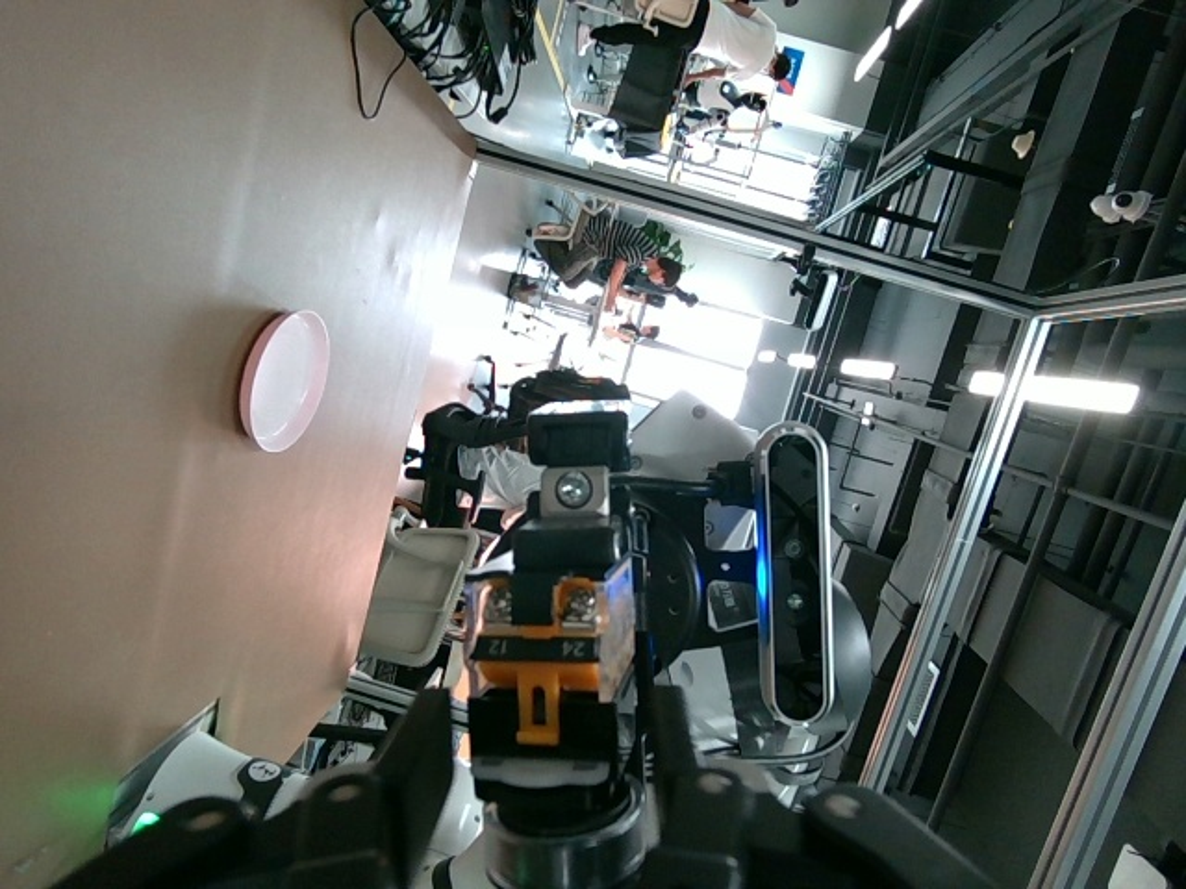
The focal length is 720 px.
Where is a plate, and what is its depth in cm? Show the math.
Pixel: (286, 371)
Endpoints: (266, 451), (300, 312)
Size in pixels = sqrt((300 - 266)^2 + (451 - 312)^2) = 143 px
Actual size: about 18.2 cm
Depth = focal length * actual size / size in pixels = 720 * 18.2 / 143 = 91.6 cm
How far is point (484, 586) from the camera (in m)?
0.171
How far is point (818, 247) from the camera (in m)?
1.289
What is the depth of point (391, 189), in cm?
112.6
